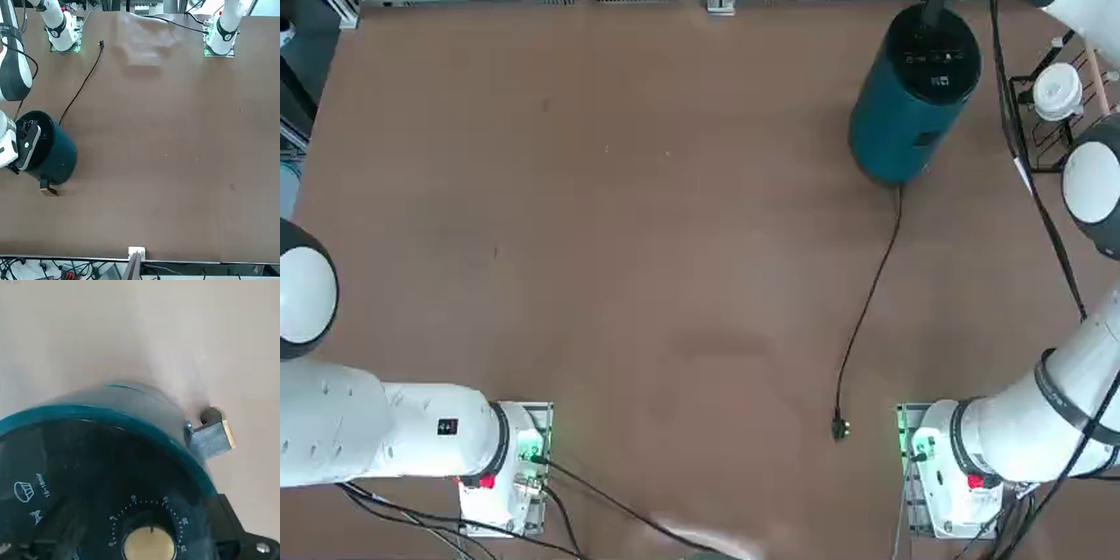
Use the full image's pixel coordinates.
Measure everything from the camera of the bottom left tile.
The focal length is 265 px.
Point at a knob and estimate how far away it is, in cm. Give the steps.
Pixel: (150, 548)
Opposite edges: (123, 548), (174, 548)
Span in pixels = 174 − 123 = 51 px
True span ≈ 3.1 cm
Depth = focal length × true span / span in pixels = 265 × 3.1 / 51 = 16.1 cm
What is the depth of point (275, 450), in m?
0.443
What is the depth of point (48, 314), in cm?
40.2
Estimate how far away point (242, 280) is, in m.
0.398
